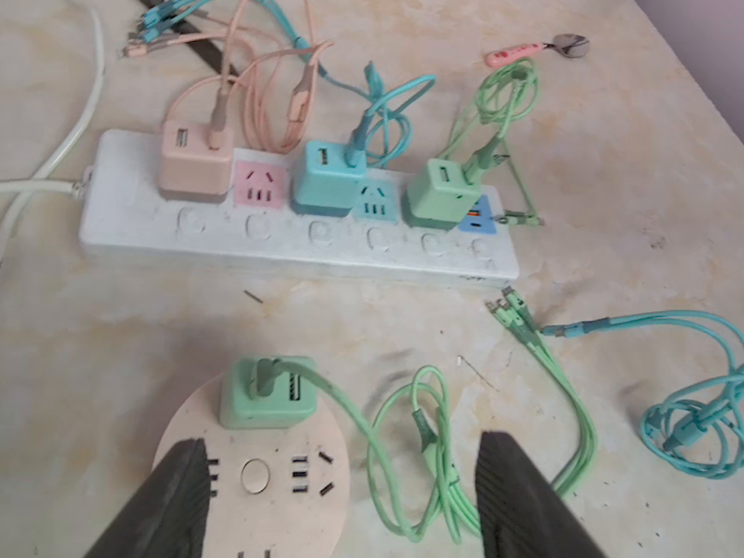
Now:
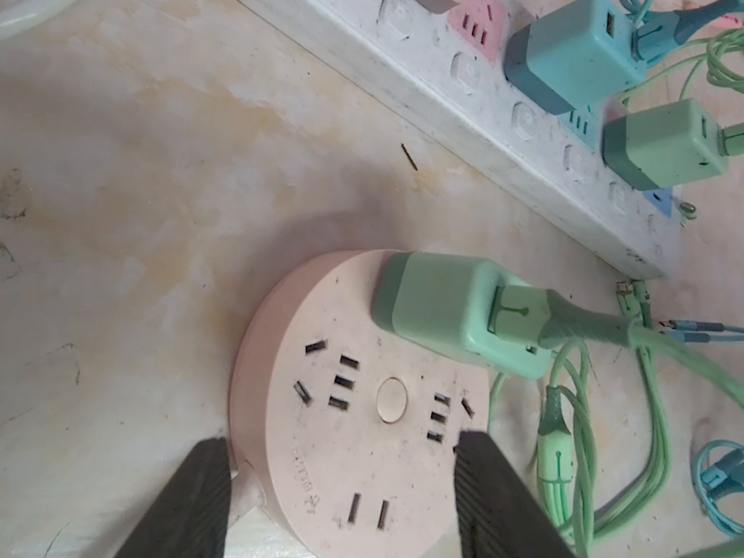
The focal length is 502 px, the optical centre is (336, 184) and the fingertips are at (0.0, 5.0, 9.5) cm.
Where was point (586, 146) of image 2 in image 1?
[386, 222]
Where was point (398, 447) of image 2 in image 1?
[268, 508]
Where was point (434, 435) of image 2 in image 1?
[299, 488]
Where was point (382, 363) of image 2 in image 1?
[238, 453]
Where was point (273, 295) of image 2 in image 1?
[159, 440]
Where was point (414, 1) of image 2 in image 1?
[202, 204]
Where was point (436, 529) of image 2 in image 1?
[320, 557]
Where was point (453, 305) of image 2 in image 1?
[232, 394]
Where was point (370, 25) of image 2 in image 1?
[171, 236]
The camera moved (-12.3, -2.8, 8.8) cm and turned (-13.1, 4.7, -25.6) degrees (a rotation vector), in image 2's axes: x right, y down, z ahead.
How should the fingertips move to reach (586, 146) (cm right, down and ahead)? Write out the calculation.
Match in image 1: (386, 222)
Lens distortion: small
With the camera's turn undone = (386, 222) rotated by (13.1, -4.7, 25.6) degrees = (350, 119)
Parallax in x = 350 - 586 = -236 px
Pixels from centre = 350 - 336 = 14 px
Depth = (focal length * move right - pixels from centre * move ahead) / parallax = (502 * (-12.3) - 14 * 8.8) / (-236) = (-6174.6 - 123.2) / (-236) = -6297.8 / (-236) = 26.7 cm
Right of the camera = (x - centre x) * depth / focal length = (586 - 336) * 26.7 / 502 = 13.3 cm
Down from the camera = (y - centre y) * depth / focal length = (146 - 184) * 26.7 / 502 = -2.0 cm
From the fingertips = (right, down, depth) - fingertips = (13.3, -2.0, 26.7) - (0.0, 5.0, 9.5) = (13.3, -7.0, 17.2) cm
Between the fingers? no
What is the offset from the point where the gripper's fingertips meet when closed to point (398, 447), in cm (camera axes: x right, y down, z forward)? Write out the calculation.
Match in image 1: (268, 508)
Lens distortion: small
With the camera's turn undone = (268, 508) rotated by (13.1, -4.7, 25.6) degrees = (136, 310)
Parallax in x = 136 - 398 = -262 px
Pixels from centre = 136 - 336 = -200 px
Depth = (focal length * move right - pixels from centre * move ahead) / parallax = (502 * (-12.3) - (-200) * 8.8) / (-262) = (-6174.6 - (-1760)) / (-262) = -4414.6 / (-262) = 16.8 cm
Right of the camera ≈ 2.1 cm
Down from the camera ≈ 8.3 cm
From the fingertips = (right, down, depth) - fingertips = (2.1, 8.3, 16.8) - (0.0, 5.0, 9.5) = (2.1, 3.3, 7.3) cm
Between the fingers? no
